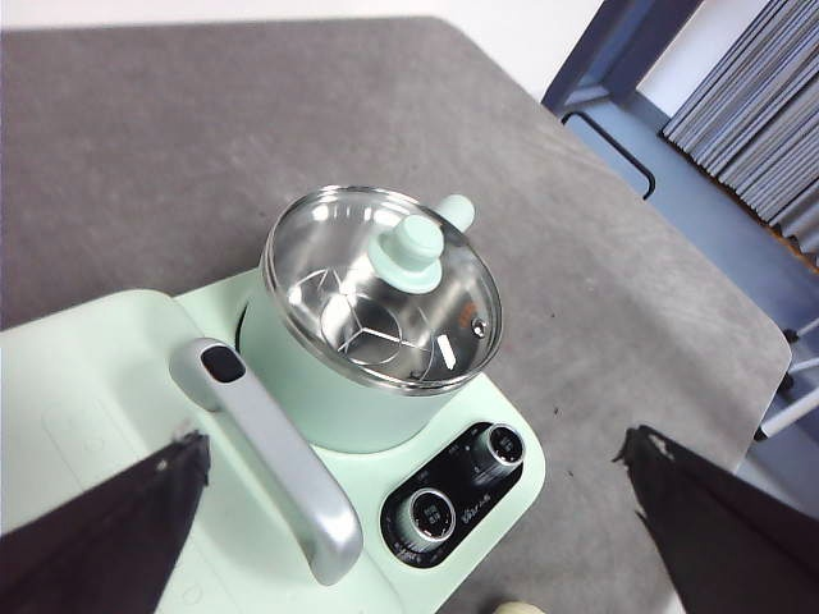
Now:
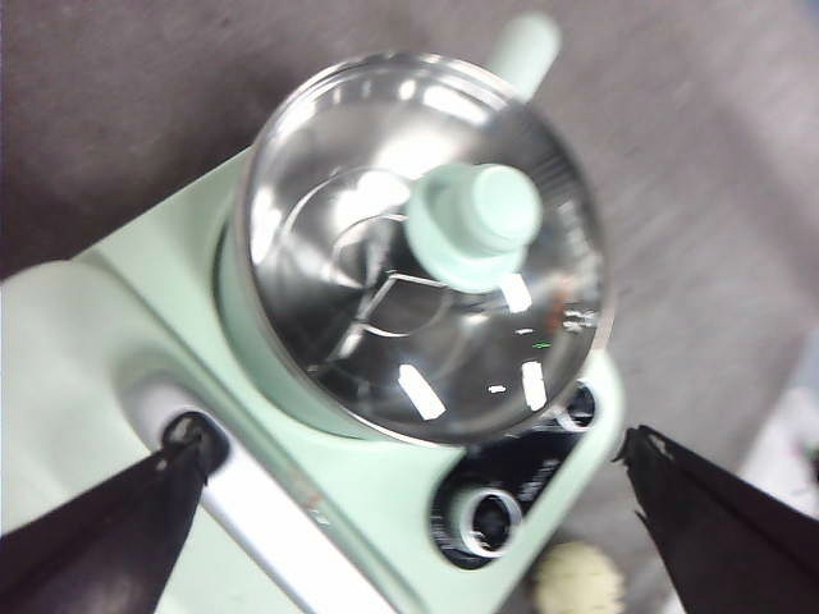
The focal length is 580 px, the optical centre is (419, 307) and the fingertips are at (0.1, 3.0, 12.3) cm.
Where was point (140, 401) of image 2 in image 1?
[189, 351]
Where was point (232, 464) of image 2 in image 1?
[244, 378]
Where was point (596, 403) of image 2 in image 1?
[522, 443]
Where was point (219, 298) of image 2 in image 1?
[239, 342]
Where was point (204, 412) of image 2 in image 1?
[230, 349]
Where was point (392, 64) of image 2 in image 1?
[359, 192]
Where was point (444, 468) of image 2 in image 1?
[395, 484]
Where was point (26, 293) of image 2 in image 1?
[123, 300]
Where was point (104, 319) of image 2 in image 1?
[170, 322]
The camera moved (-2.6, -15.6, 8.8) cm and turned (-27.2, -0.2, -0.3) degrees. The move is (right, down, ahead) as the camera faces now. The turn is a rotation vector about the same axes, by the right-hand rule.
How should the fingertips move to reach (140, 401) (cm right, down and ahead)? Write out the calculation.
In image 1: (189, 351)
Lens distortion: small
Corrected for the turn = (189, 351) rotated by (27.2, 0.2, 0.3) degrees = (173, 61)
Disparity in y = 61 - 401 = -340 px
Pixels from centre = 61 - 307 = -246 px
Depth = (focal length × move down - pixels from centre × move ahead) / disparity = (580 × (-15.6) - (-246) × 8.8) / (-340) = (-9048 - (-2164.8)) / (-340) = -6883.2 / (-340) = 20.2 cm
Right of the camera = (x - centre x) × depth / focal length = (140 - 419) × 20.2 / 580 = -9.7 cm
Down from the camera = (y - centre y) × depth / focal length = (401 - 307) × 20.2 / 580 = 3.3 cm
Offset = (right, down, depth) - fingertips = (-9.7, 3.3, 20.2) - (0.1, 3.0, 12.3) = (-9.8, 0.3, 7.9) cm
Would closing now pinch that exact spot? no
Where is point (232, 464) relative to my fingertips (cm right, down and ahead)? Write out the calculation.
In image 1: (244, 378)
Lens distortion: small
Corrected for the turn = (244, 378) rotated by (27.2, 0.2, 0.3) degrees = (237, 92)
Disparity in y = 92 - 464 = -372 px
Pixels from centre = 92 - 307 = -215 px
Depth = (focal length × move down - pixels from centre × move ahead) / disparity = (580 × (-15.6) - (-215) × 8.8) / (-372) = (-9048 - (-1892)) / (-372) = -7156 / (-372) = 19.2 cm
Right of the camera = (x - centre x) × depth / focal length = (232 - 419) × 19.2 / 580 = -6.2 cm
Down from the camera = (y - centre y) × depth / focal length = (464 - 307) × 19.2 / 580 = 5.2 cm
Offset = (right, down, depth) - fingertips = (-6.2, 5.2, 19.2) - (0.1, 3.0, 12.3) = (-6.3, 2.2, 6.9) cm
Would closing now pinch that exact spot? no
